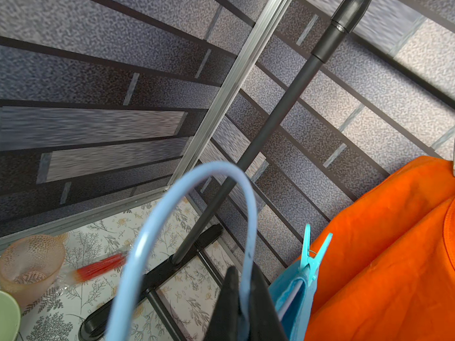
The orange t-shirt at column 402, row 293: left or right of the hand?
right
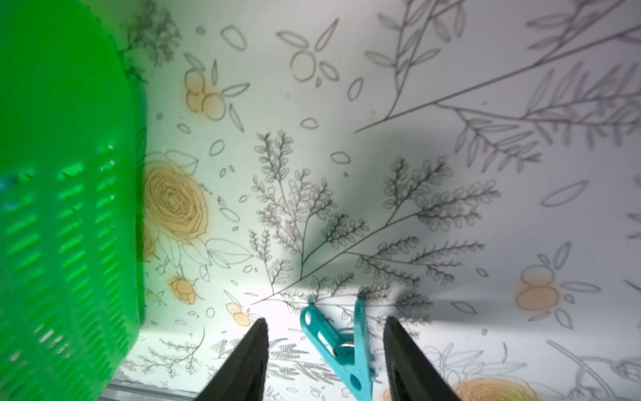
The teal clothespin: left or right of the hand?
right
